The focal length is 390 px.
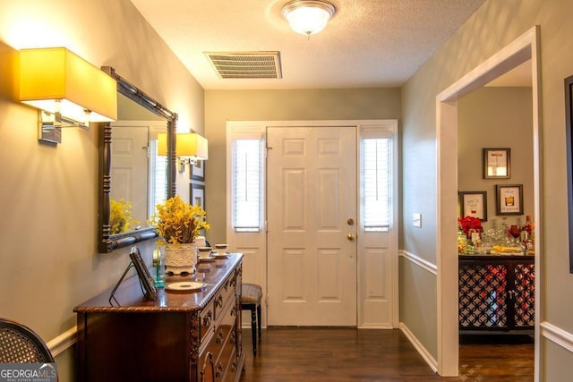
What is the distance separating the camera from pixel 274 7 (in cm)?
231

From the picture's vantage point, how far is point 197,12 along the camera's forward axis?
238 centimetres

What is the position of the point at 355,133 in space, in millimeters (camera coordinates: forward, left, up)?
(4078, -720, 595)

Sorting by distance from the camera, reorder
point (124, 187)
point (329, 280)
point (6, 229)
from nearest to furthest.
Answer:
point (6, 229), point (124, 187), point (329, 280)

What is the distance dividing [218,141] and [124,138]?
6.83 feet

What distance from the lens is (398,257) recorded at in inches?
159

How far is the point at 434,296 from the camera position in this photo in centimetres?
309

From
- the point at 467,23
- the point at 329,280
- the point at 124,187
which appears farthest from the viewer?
the point at 329,280

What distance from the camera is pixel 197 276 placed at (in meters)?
2.18

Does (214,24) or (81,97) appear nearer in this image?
(81,97)

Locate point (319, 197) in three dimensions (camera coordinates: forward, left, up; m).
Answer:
(4.10, -0.34, -0.07)

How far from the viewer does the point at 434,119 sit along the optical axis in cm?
310

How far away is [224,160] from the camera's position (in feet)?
13.5

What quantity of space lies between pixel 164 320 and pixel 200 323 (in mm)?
151

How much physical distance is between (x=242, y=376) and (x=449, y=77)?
8.78 ft

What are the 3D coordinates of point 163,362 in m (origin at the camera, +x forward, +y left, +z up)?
(1.58, 0.49, -0.69)

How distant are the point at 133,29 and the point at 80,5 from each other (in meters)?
0.60

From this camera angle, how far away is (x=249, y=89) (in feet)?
13.5

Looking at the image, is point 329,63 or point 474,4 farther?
point 329,63

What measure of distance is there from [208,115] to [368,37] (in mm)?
1967

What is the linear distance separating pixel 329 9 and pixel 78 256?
1868 millimetres

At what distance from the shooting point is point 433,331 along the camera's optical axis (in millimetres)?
3113

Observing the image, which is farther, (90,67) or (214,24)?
(214,24)
